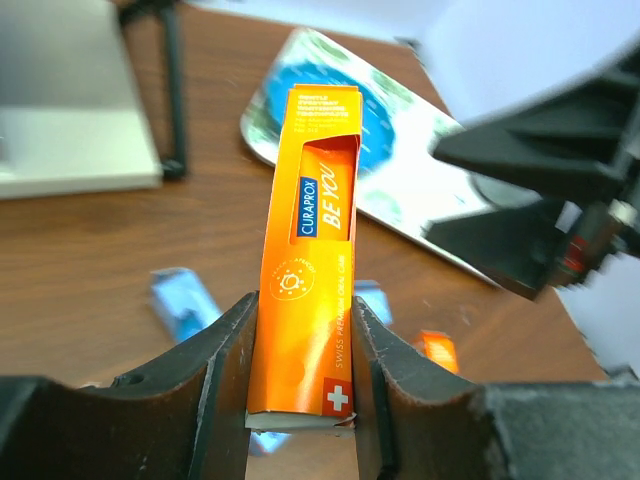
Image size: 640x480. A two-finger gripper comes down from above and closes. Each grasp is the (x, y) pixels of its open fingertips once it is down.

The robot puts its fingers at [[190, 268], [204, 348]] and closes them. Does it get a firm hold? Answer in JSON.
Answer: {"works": true}

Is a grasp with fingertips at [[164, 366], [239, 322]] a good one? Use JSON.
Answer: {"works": false, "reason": "slips"}

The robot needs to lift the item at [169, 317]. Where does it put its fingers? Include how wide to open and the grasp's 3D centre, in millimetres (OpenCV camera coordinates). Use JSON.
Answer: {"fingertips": [[160, 271], [202, 340]], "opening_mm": 72, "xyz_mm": [-127, 54, 339]}

